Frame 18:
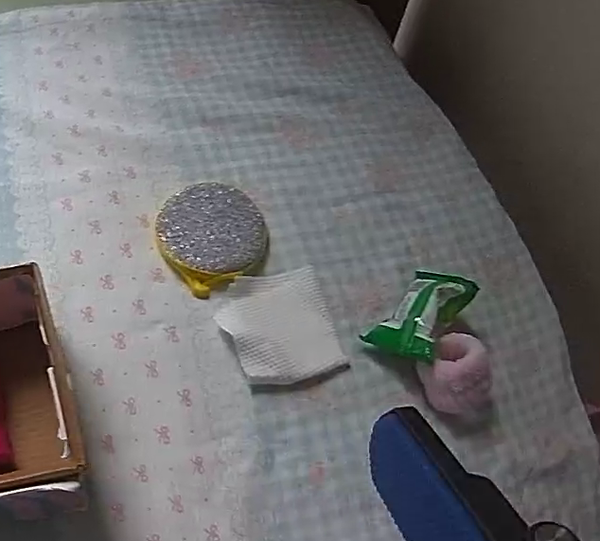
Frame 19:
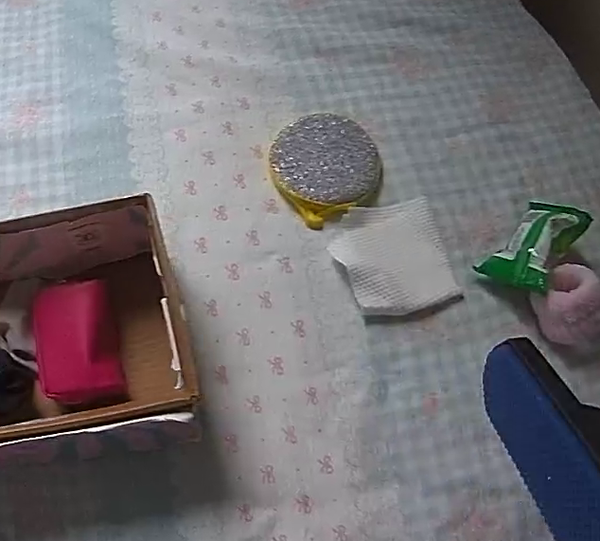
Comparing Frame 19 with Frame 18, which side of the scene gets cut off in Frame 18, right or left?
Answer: left
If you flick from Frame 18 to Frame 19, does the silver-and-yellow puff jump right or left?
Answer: right
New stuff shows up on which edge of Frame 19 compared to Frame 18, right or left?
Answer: left
